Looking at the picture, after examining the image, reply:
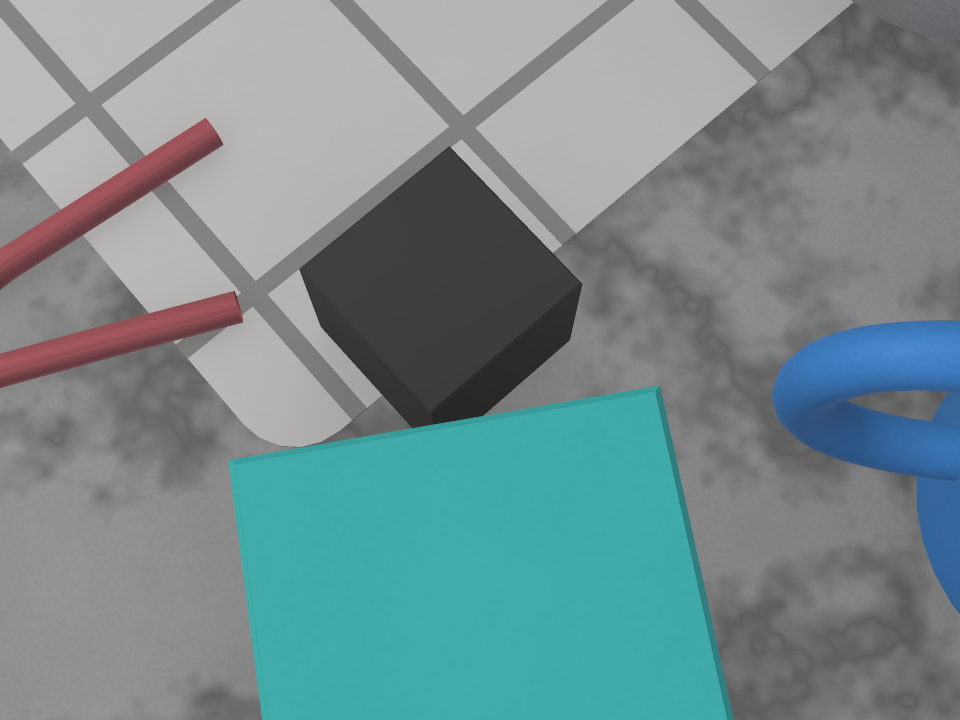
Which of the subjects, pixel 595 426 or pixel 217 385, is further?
pixel 217 385

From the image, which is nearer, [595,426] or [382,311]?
[595,426]

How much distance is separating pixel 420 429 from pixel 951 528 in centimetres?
10.3

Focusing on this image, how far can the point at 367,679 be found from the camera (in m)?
0.188

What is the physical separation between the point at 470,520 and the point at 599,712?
0.032 metres

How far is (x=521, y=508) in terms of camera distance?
0.637 feet

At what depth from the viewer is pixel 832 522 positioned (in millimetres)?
257

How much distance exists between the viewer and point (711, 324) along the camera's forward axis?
0.268 m

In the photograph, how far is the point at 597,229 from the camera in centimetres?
27.3

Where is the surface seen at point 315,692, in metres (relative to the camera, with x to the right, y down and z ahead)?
(-0.022, 0.045, 0.187)

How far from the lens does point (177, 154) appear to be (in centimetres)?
27.0

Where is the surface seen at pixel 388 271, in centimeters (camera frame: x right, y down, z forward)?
(-1.6, -1.5, 23.4)

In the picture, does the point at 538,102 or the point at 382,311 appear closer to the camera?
the point at 382,311

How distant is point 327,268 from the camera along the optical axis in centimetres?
23.4

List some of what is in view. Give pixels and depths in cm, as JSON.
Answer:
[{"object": "block", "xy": [443, 296], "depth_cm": 23.3}]

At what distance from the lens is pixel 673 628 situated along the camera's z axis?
7.47 inches

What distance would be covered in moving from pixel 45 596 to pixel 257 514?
3.15 inches

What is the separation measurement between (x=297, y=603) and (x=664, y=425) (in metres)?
0.058
